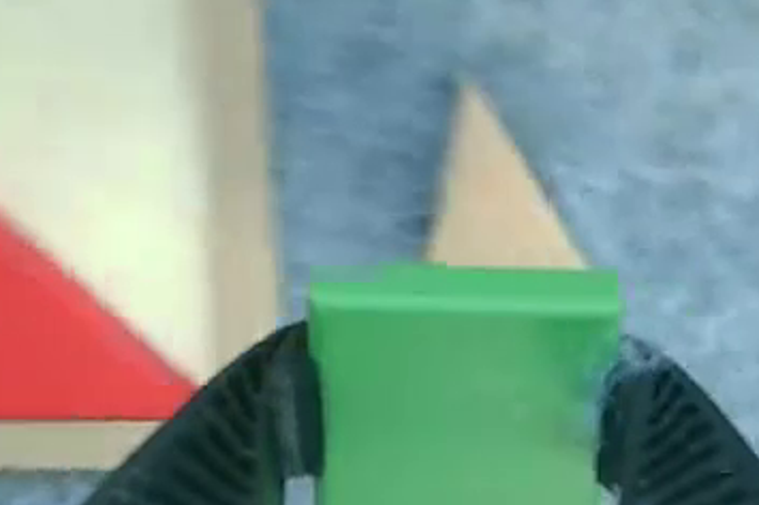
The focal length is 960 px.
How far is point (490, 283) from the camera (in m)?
0.116
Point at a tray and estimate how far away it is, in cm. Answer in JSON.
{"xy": [236, 54], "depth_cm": 17.0}
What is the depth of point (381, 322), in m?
0.113
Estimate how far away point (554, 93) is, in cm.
17.7
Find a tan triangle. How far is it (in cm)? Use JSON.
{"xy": [492, 215], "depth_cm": 17.1}
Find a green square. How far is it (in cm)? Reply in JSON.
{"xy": [458, 418], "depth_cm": 11.7}
